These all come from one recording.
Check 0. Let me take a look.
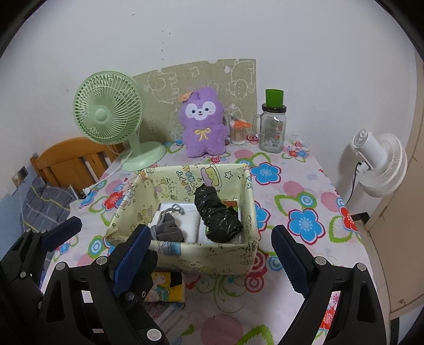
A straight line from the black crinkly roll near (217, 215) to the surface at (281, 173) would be 23.8 cm long.
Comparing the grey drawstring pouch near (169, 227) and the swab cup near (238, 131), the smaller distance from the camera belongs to the grey drawstring pouch.
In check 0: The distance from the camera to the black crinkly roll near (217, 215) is 23.5 cm.
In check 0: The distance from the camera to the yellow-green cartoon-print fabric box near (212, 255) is 16.8 cm.
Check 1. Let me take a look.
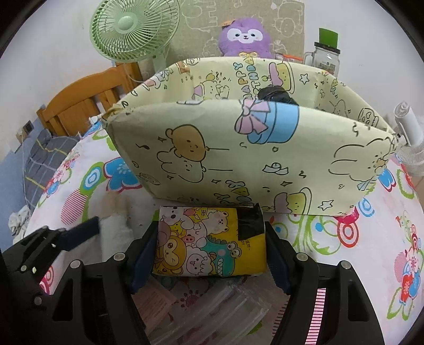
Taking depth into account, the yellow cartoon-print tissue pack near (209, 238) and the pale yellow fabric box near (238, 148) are 5.7 cm apart.
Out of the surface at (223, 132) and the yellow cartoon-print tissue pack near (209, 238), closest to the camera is the surface at (223, 132).
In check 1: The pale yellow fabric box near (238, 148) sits 7.9 cm from the camera.
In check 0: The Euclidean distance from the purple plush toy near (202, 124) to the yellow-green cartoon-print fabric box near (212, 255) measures 37.5 cm.
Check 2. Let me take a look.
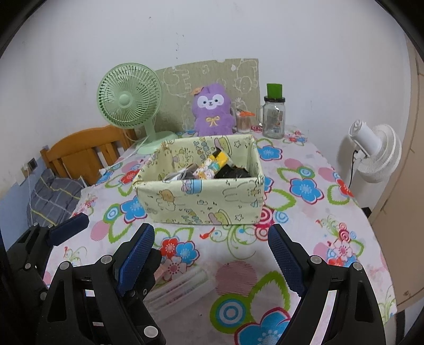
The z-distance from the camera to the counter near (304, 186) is 31.8 cm.
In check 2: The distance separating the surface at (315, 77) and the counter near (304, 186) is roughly 51.0 cm.
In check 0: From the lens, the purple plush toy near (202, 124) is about 44.9 cm away.
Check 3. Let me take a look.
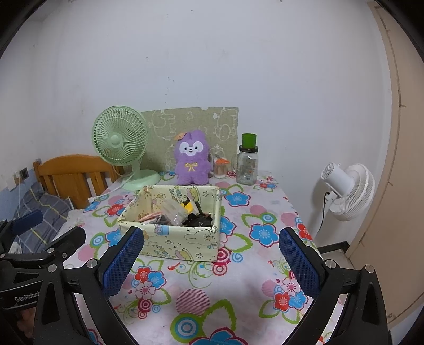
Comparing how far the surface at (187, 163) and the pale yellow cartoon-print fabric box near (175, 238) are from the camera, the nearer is the pale yellow cartoon-print fabric box near (175, 238).
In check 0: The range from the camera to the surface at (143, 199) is 28.0 cm.
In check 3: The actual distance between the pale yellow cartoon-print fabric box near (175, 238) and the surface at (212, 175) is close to 43.8 cm.
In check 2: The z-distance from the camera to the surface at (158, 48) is 45.3 cm.
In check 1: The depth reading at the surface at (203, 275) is 8.6 cm.
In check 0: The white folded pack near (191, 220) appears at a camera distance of 27.9 cm.
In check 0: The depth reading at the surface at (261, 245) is 25.3 cm.
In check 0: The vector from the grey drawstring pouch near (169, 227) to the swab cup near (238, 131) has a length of 38.5 cm.
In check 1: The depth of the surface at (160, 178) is 11.4 cm.
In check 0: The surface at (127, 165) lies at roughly 48.8 cm from the camera.
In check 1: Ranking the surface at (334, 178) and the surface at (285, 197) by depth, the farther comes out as the surface at (285, 197).
